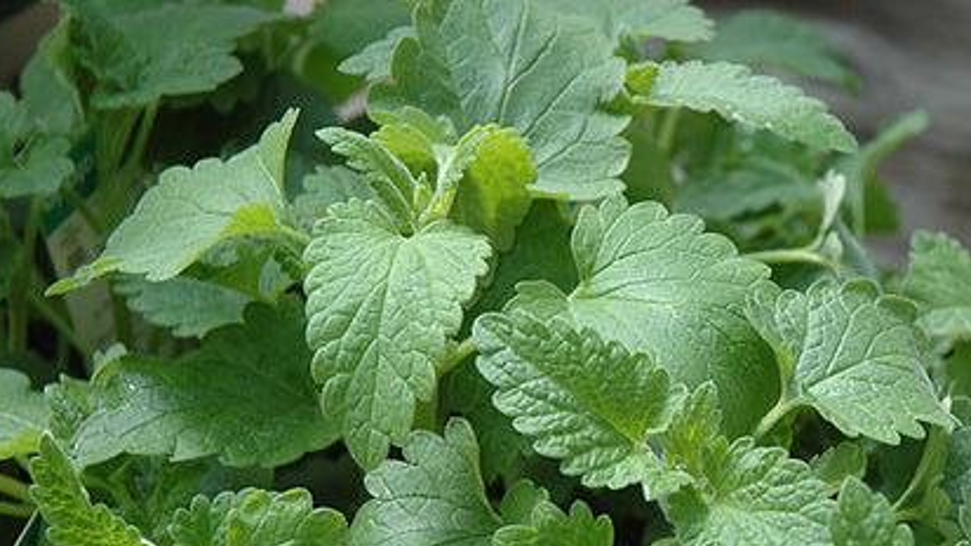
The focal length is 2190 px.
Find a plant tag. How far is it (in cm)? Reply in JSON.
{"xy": [78, 250], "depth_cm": 58.6}
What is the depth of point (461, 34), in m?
0.50
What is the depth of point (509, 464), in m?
0.48
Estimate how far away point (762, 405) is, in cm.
47.3
